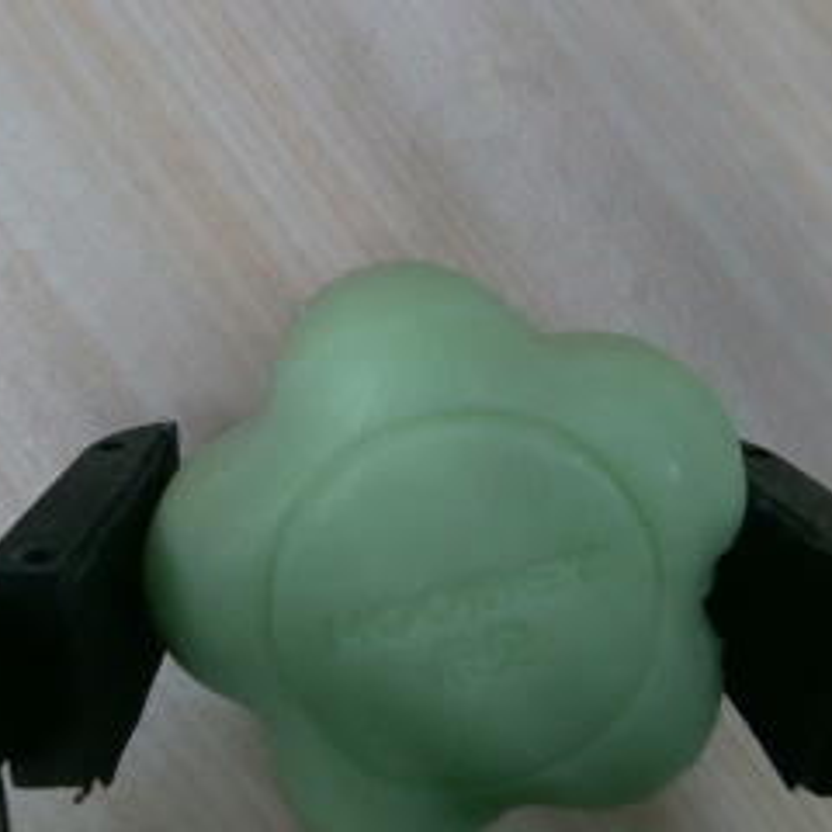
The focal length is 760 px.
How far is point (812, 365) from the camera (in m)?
0.113
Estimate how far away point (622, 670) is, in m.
0.070
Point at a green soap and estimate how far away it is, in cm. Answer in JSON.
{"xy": [435, 546], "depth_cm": 6.6}
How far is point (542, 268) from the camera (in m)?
0.112
